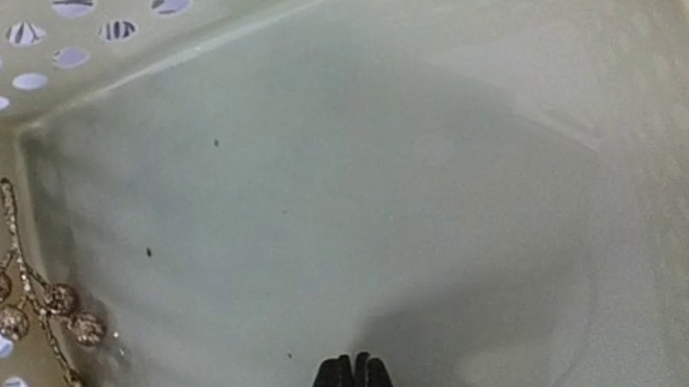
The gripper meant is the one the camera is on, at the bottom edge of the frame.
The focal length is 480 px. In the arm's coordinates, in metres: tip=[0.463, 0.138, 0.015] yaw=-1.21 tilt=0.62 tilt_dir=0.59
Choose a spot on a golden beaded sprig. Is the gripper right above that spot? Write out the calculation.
Golden beaded sprig: pixel (41, 311)
Spot straight below the gripper: (356, 372)
Error right in the picture ≈ -0.086 m
Error up in the picture ≈ 0.008 m
Picture right, in the arm's axes = (cos(yaw), sin(yaw)) = (cos(-1.21), sin(-1.21)) = (0.353, -0.936)
Picture up, in the arm's axes = (-sin(yaw), cos(yaw)) = (0.936, 0.353)
Move = error right × picture right + error up × picture up = -0.086 × (0.353, -0.936) + 0.008 × (0.936, 0.353) = (-0.023, 0.083) m
Goal = tip + move = (0.463, 0.138) + (-0.023, 0.083) = (0.440, 0.221) m
Distance to move = √((-0.023)² + 0.083²) = 0.086 m
Lined up (within 0.02 m)? 0.086 ≥ 0.02, so no
